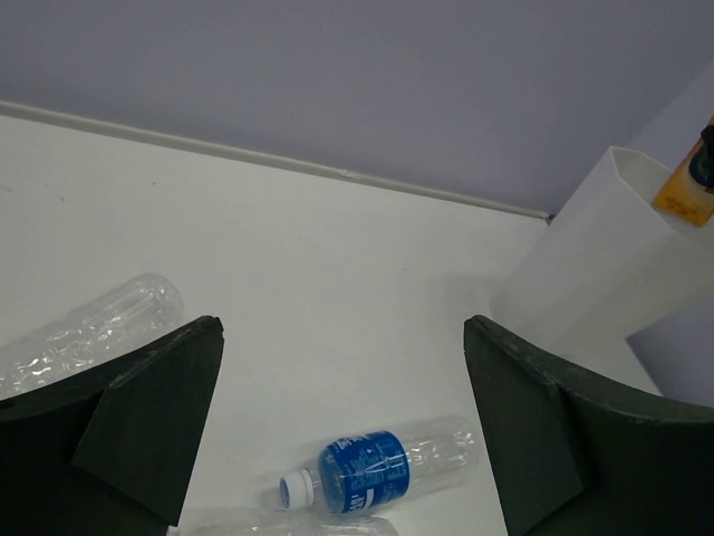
[request] If x increases rightward in the image, is the image x of the white cap located at (296, 485) minus the image x of the blue-labelled bottle located at (420, 458) positive or negative?
[reply] Negative.
[request] If a divider is placed between the white cap located at (296, 485) and the blue-labelled bottle located at (420, 458), on which side of it in the image does the white cap located at (296, 485) end up, right or left?
[reply] Left.
